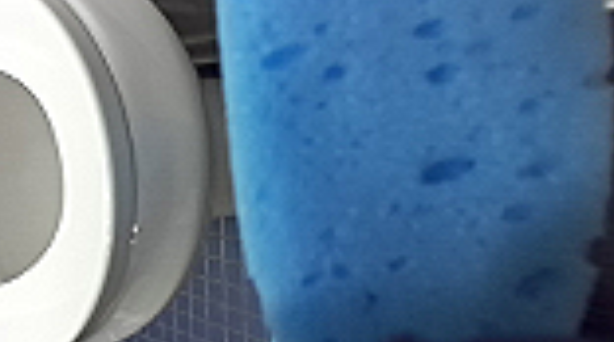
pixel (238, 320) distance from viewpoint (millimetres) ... 743
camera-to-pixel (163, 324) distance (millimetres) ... 867
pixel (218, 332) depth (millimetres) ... 776
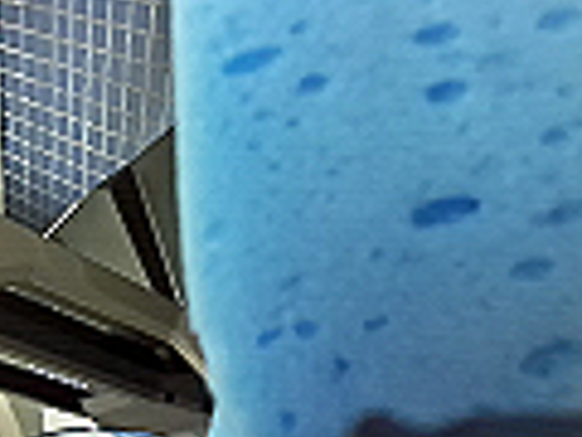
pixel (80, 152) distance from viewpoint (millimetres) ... 912
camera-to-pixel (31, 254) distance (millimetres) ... 249
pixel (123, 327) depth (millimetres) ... 294
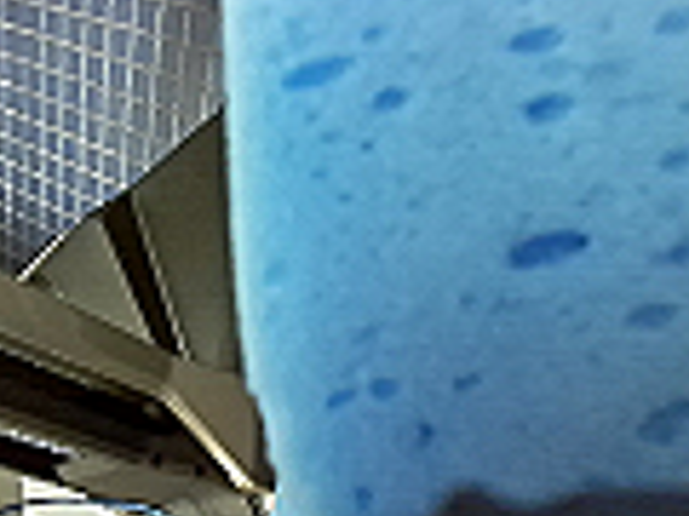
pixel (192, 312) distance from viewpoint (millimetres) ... 512
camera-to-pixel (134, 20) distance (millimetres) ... 756
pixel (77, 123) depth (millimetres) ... 872
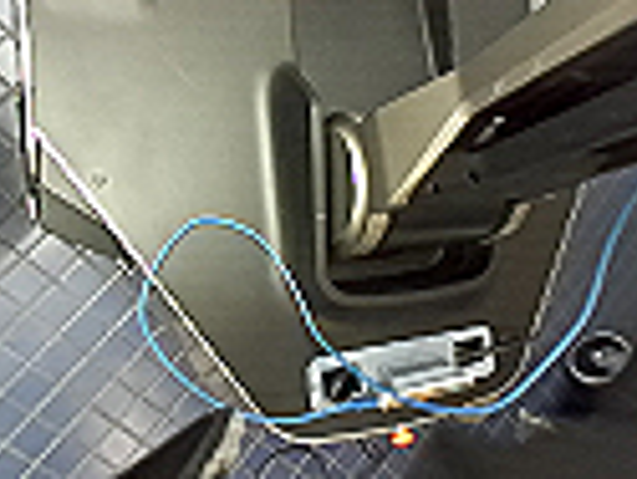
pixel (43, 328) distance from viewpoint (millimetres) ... 610
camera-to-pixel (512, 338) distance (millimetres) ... 523
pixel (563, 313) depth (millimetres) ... 1059
